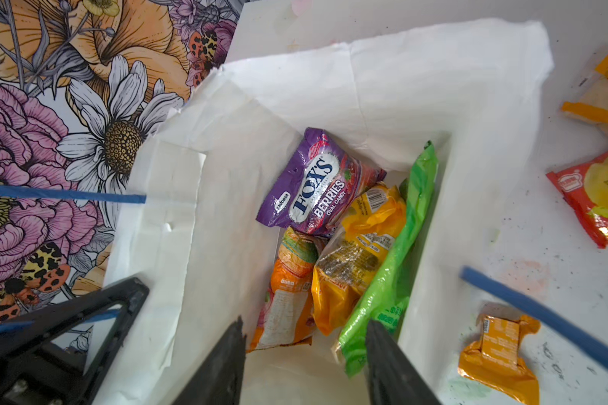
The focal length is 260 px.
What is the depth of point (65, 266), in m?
0.50
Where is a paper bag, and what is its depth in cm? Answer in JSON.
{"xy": [445, 83], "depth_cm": 14.4}
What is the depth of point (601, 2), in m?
0.32
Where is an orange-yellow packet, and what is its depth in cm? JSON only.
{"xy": [361, 244], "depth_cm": 26.8}
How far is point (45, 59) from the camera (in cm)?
42.3
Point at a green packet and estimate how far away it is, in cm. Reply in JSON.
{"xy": [384, 301], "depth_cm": 21.6}
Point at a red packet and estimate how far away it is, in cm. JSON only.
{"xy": [607, 181], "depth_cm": 26.0}
